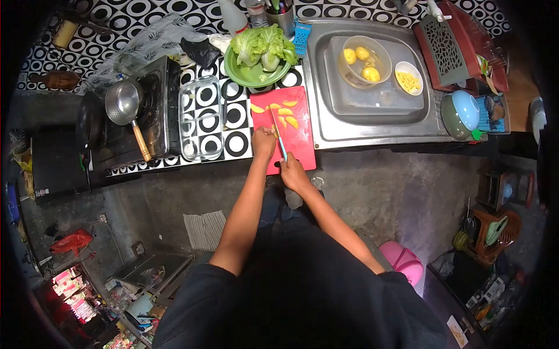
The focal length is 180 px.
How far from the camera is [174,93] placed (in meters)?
0.564

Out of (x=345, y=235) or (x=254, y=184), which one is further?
(x=254, y=184)

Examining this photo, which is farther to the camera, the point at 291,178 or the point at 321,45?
the point at 321,45

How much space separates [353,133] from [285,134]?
0.740 ft

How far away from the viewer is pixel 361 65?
45.8 cm

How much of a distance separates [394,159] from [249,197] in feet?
4.681

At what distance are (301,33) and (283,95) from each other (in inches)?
9.85

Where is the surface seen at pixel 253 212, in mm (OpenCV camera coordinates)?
(-56, 98, 390)

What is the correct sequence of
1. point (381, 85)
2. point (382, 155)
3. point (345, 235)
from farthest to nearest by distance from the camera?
point (382, 155) → point (381, 85) → point (345, 235)

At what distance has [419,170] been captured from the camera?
4.229 ft

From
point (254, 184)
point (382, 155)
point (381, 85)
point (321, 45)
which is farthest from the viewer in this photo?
point (382, 155)

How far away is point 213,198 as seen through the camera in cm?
155.6

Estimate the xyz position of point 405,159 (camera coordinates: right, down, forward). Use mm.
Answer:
(1132, -88, 1303)

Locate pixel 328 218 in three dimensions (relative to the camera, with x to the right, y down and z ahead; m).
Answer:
(0.116, 0.115, 0.396)

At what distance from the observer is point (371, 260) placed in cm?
31.2

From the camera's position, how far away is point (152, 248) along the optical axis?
65.18 inches

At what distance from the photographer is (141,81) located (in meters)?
0.494

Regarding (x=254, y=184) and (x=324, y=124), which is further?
(x=324, y=124)

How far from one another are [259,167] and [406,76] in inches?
22.47

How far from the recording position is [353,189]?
1.387 m

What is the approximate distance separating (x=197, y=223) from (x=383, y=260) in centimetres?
159.5

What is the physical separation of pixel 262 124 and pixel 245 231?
35.0 centimetres

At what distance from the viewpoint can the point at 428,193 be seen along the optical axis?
1.309 metres
